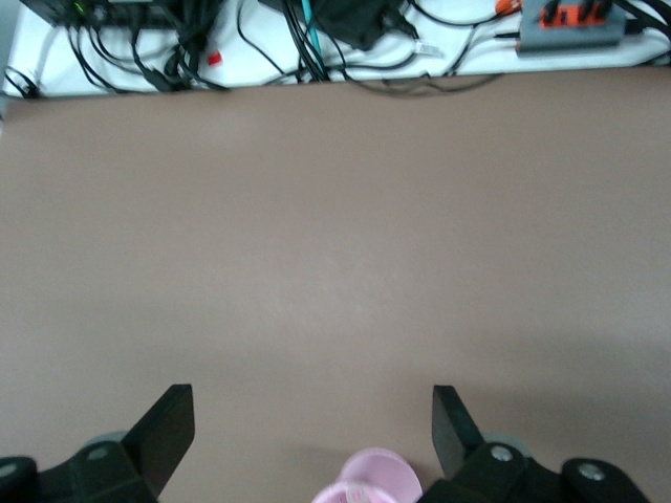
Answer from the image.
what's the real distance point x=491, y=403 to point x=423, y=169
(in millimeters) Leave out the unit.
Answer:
243
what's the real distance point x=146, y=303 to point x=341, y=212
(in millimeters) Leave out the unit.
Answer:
262
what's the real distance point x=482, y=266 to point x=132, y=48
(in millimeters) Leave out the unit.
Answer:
505
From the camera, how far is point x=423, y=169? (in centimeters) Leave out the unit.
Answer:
43.0
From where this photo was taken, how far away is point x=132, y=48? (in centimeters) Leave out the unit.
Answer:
51.6
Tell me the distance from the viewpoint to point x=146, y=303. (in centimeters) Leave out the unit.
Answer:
49.0
